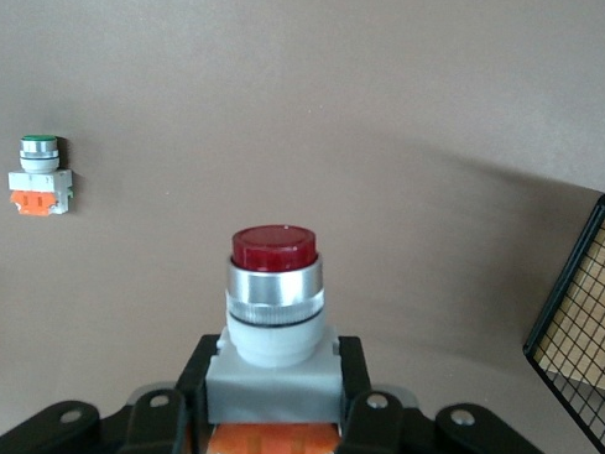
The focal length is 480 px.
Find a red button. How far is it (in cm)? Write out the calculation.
Position in the image: (278, 248)
Opposite edges: (233, 248), (314, 248)
Apparent size = 314 − 233 = 81 px
Actual size ≈ 2.2 cm
Depth = focal length × actual size ÷ apparent size = 480 × 2.2 ÷ 81 = 13.0 cm
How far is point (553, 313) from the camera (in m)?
0.413
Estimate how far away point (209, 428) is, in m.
0.139
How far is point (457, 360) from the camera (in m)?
0.434
